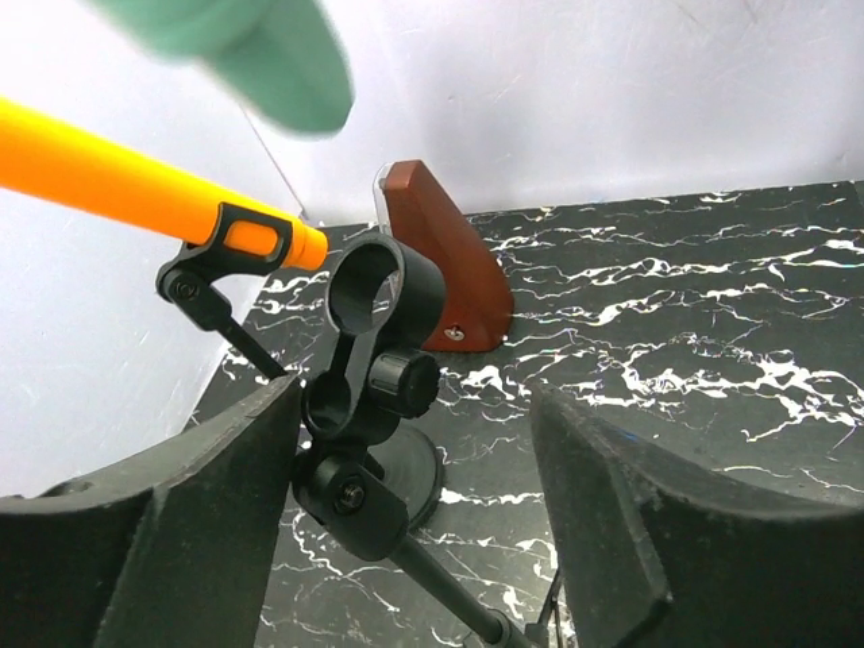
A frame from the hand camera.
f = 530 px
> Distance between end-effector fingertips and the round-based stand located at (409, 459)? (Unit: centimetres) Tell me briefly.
From the fingertips, the distance to the round-based stand located at (409, 459) comes to 34.8 centimetres.
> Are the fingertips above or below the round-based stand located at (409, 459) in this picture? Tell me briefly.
In the picture, the fingertips are above the round-based stand located at (409, 459).
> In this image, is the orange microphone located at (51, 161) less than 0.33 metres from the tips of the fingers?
yes
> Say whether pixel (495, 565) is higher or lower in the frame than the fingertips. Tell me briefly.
Pixel (495, 565) is lower in the frame.
